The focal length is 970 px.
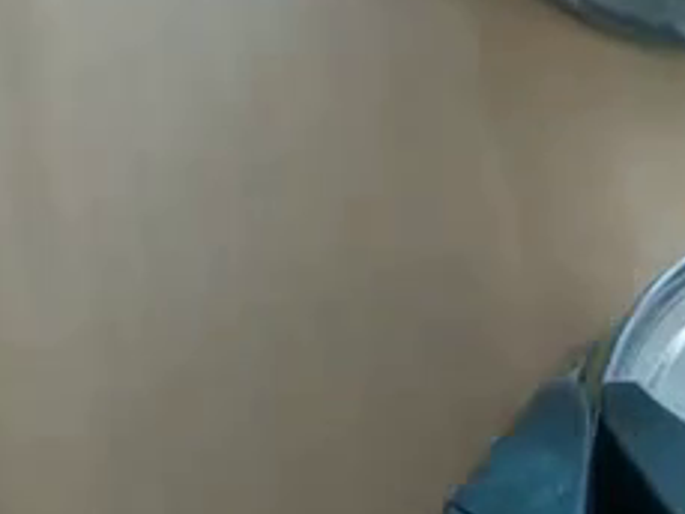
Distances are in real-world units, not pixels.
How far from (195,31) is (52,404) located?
63mm

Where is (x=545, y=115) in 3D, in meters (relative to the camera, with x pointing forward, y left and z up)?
(0.170, -0.036, 0.025)

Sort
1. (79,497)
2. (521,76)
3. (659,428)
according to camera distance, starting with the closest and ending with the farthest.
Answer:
1. (659,428)
2. (79,497)
3. (521,76)

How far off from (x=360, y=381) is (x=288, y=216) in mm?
27

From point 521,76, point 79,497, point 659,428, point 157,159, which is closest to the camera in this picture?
point 659,428

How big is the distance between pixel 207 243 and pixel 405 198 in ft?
0.104

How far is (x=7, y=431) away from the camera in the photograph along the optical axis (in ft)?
0.433

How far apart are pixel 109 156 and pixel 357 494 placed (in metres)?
0.061

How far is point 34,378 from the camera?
0.135m

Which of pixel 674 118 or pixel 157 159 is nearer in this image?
pixel 157 159

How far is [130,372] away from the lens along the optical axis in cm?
13.8

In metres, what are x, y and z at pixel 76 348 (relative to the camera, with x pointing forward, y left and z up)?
(0.137, 0.034, -0.012)

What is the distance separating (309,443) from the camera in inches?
5.46

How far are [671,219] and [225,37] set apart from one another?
3.21 inches

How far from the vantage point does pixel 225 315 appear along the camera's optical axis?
14.4cm

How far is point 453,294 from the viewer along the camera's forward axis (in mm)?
152

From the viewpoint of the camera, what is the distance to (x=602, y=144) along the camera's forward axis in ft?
0.558

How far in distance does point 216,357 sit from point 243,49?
2.02 inches

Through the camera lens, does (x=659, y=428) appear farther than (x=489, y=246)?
No

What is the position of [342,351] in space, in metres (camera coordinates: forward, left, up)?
(0.145, -0.001, -0.014)

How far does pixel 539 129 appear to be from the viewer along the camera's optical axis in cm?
16.8

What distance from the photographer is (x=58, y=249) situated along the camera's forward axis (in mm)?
142

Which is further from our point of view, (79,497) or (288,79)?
(288,79)
